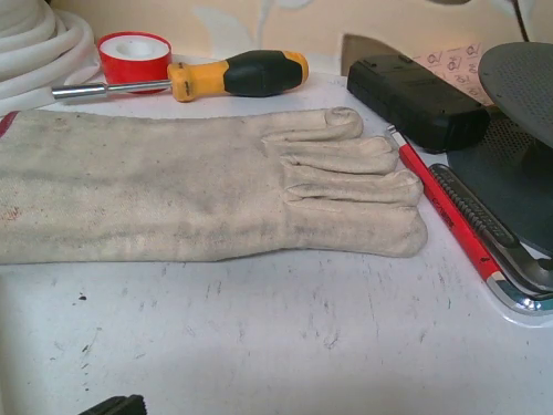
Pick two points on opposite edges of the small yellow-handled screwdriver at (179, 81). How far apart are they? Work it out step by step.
Actual size ≈ 2.7 cm
Edge pixels: (179, 63), (181, 101)
Size in the image = √((181 − 179)² + (101 − 63)²) = 38 px
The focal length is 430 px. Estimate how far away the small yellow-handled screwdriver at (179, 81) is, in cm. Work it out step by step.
Depth = focal length × actual size ÷ size in the image = 430 × 2.7 ÷ 38 = 30.6 cm
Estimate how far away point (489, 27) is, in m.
0.408
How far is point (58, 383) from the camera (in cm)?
16.8
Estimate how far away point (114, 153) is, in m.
0.251
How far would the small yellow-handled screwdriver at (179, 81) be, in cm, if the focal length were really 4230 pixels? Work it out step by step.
Depth = focal length × actual size ÷ size in the image = 4230 × 2.7 ÷ 38 = 300.6 cm
